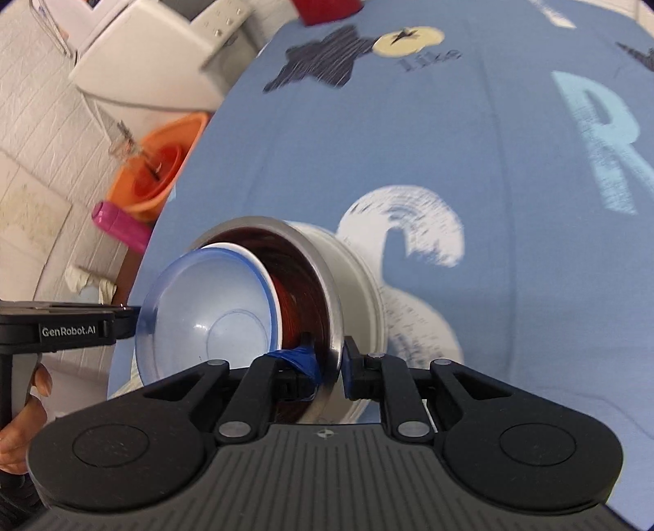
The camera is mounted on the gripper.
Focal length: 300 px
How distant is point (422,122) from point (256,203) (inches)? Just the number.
7.5
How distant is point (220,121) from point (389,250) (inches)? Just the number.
14.1
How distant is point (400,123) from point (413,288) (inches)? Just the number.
6.8
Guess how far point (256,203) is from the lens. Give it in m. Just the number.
0.311
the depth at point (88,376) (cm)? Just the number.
69.6
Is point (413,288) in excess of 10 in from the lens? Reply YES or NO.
NO.
